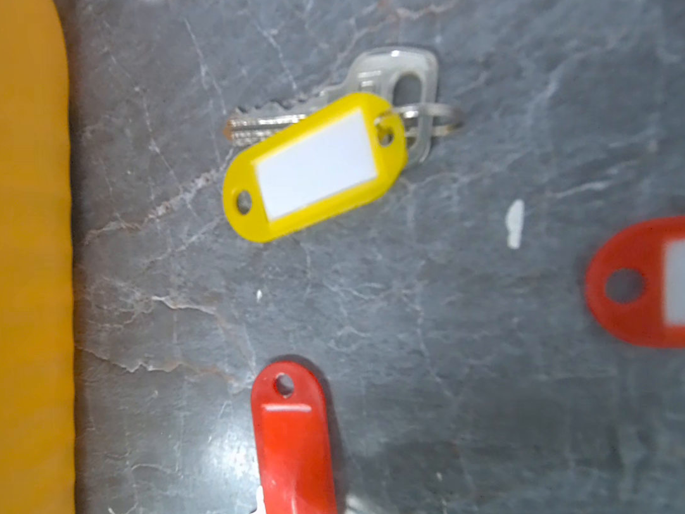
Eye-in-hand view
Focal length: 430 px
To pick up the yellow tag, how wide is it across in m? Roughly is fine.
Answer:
0.02
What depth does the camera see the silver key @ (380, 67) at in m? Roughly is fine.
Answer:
0.09
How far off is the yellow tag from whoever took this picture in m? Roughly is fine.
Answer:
0.10
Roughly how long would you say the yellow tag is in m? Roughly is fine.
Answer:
0.05
